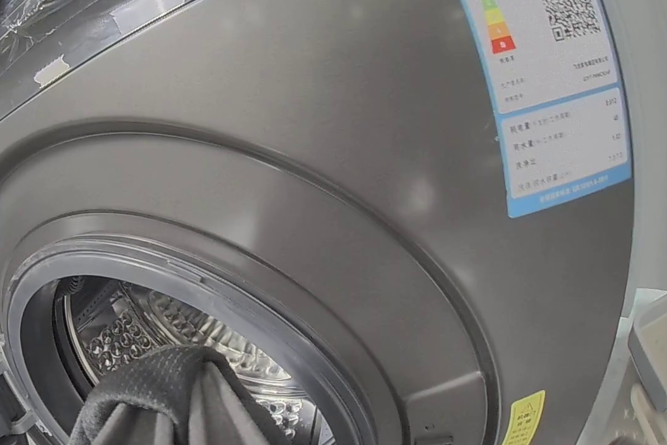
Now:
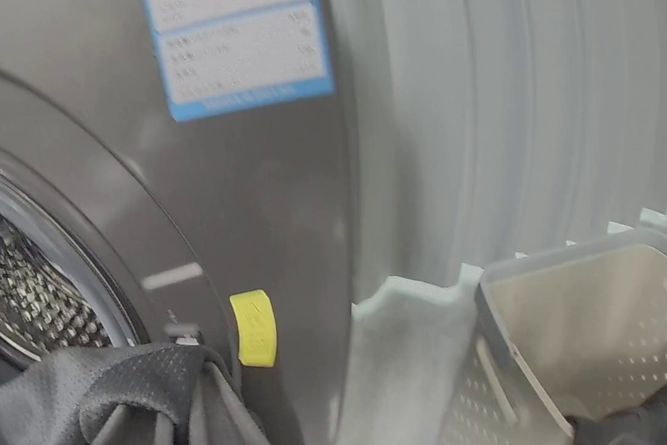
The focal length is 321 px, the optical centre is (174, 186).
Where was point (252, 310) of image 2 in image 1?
[526, 410]
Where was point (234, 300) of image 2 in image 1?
[516, 404]
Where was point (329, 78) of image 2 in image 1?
[629, 165]
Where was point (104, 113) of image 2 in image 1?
[421, 210]
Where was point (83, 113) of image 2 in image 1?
[391, 208]
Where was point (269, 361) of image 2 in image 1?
out of view
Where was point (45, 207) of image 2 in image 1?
[292, 318]
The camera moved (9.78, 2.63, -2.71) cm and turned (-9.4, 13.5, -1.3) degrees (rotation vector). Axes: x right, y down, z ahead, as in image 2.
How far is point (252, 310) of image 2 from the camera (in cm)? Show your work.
Match in image 1: (526, 410)
Lens distortion: too large to triangulate
Depth by eye ≈ 16.3 cm
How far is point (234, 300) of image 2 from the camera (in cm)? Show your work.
Match in image 1: (516, 404)
Lens distortion: too large to triangulate
Depth by eye ≈ 16.4 cm
